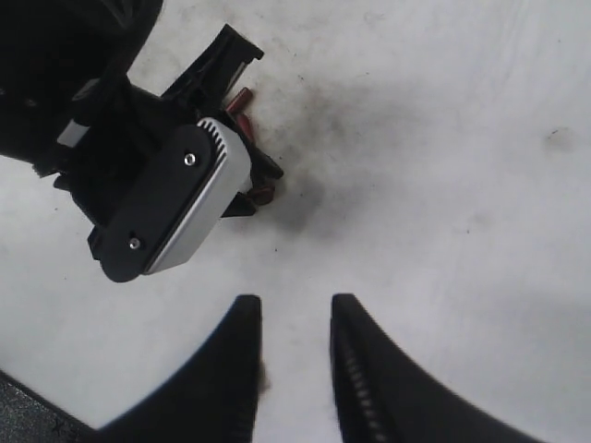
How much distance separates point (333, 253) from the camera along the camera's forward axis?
0.32 meters

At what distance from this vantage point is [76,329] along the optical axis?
38.8 centimetres

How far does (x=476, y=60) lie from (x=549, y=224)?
0.377ft

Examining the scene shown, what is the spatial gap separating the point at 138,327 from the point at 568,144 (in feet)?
1.09

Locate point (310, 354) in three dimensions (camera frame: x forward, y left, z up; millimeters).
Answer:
(310, -10, -105)

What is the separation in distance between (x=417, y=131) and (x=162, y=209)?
0.19m

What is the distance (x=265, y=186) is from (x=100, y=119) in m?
0.15

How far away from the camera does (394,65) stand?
320 mm

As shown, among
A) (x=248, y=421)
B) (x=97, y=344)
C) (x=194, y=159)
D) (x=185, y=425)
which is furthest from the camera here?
(x=97, y=344)

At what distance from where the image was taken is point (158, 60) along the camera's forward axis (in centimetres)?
40.2

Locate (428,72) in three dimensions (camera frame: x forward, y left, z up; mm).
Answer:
(310, -90, 87)

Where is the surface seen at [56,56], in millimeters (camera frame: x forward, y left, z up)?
(163, 85, 51)

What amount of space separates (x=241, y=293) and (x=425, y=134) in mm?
174

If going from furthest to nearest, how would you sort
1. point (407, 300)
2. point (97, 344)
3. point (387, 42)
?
point (97, 344) > point (387, 42) > point (407, 300)

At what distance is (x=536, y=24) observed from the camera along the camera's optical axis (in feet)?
0.95

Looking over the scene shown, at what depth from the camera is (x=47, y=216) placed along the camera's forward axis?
16.59 inches

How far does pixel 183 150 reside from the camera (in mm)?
184

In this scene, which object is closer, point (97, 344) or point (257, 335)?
point (257, 335)

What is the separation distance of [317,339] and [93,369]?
0.20 m

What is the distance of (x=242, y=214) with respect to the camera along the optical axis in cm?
32.7

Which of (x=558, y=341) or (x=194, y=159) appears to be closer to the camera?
(x=194, y=159)

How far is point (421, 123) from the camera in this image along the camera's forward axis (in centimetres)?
30.6

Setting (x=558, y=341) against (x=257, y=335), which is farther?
(x=558, y=341)
